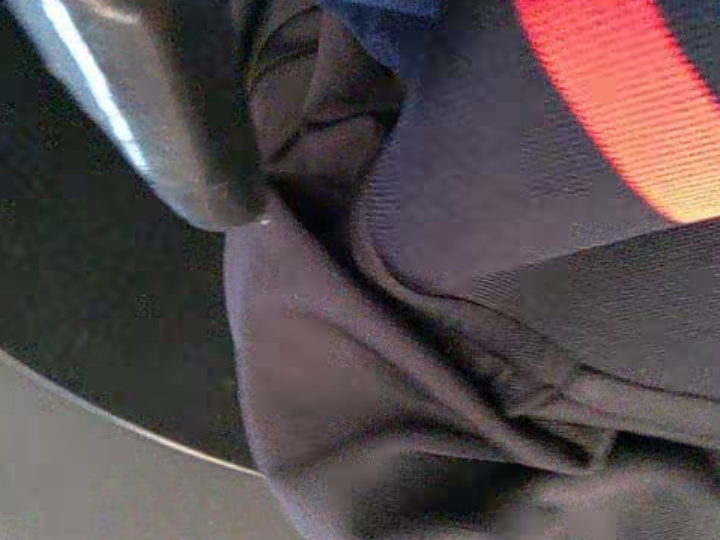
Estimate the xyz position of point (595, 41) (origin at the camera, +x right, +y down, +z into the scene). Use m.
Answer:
(0.025, -0.024, 0.062)

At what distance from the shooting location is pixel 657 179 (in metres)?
0.069

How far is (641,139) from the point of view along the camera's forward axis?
0.066 m

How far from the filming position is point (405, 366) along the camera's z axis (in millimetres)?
119

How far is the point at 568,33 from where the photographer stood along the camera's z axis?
6.3 centimetres

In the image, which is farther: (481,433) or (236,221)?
(481,433)

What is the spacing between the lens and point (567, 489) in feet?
0.421

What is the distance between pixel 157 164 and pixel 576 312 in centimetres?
7.3

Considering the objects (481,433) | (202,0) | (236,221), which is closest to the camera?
(202,0)

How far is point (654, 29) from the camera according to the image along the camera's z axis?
0.059 metres

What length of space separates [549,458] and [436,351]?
33 mm

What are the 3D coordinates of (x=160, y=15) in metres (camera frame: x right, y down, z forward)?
(-0.019, -0.024, 0.056)

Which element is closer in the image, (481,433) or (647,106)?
(647,106)

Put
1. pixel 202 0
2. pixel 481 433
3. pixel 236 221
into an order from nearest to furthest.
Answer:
pixel 202 0 < pixel 236 221 < pixel 481 433

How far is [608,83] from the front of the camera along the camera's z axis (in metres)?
0.064

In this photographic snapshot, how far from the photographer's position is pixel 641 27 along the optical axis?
2.33 inches

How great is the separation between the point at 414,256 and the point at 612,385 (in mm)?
43

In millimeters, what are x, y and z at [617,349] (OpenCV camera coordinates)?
(45, 14, 107)

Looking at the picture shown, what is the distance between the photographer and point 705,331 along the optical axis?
0.317 ft

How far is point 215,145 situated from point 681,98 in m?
0.051

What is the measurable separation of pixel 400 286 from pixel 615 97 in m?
0.054

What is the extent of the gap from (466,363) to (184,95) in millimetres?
76
